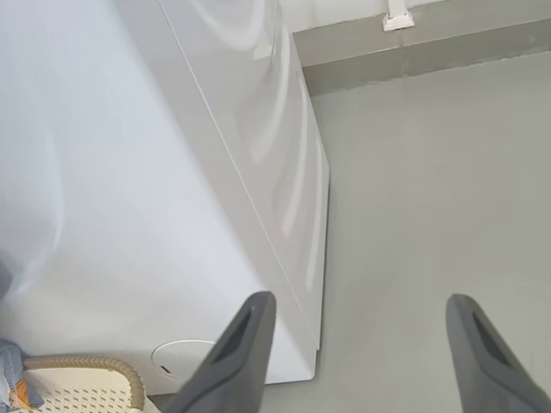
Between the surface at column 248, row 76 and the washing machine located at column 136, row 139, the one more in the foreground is the washing machine located at column 136, row 139.
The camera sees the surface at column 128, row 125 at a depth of 0.27 meters.
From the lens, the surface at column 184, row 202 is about 0.30 meters away.
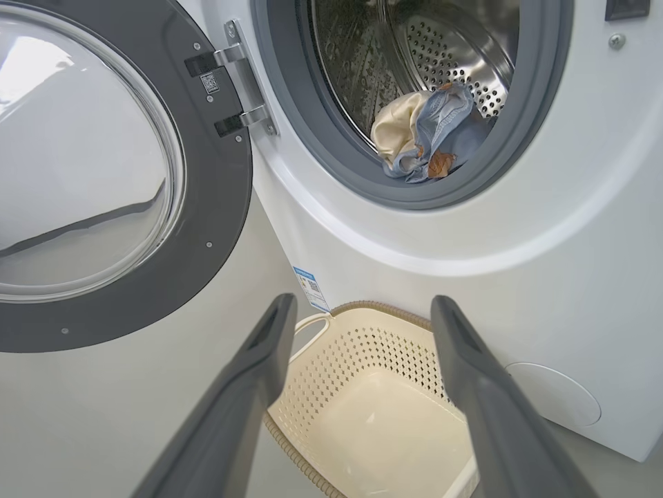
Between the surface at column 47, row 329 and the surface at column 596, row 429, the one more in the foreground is the surface at column 596, row 429.
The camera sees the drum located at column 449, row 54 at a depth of 0.54 meters.
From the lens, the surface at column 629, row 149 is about 0.19 meters away.
